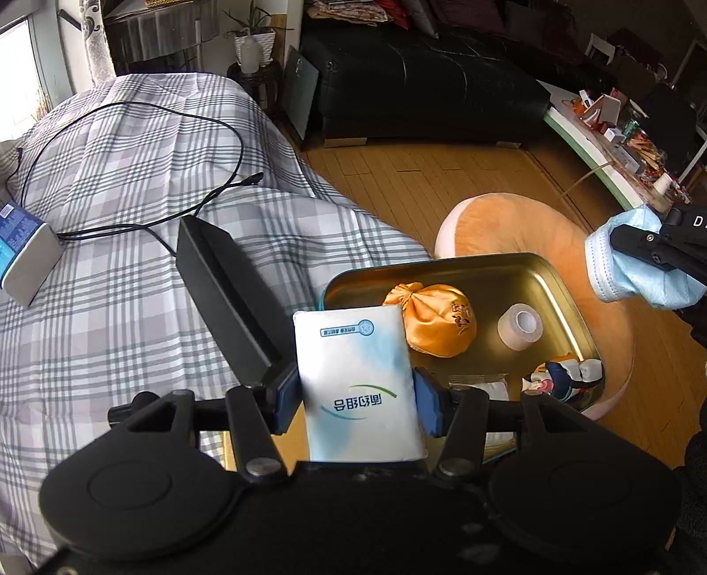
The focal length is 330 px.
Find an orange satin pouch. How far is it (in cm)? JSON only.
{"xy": [435, 325], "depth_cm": 28.4}
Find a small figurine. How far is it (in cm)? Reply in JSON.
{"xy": [563, 376], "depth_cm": 27.0}
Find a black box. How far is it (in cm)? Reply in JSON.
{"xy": [225, 287], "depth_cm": 23.4}
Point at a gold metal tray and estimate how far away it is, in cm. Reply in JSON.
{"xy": [552, 282], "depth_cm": 38.0}
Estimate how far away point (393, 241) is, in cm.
40.0
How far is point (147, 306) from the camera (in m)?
0.279
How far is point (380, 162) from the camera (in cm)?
107.5
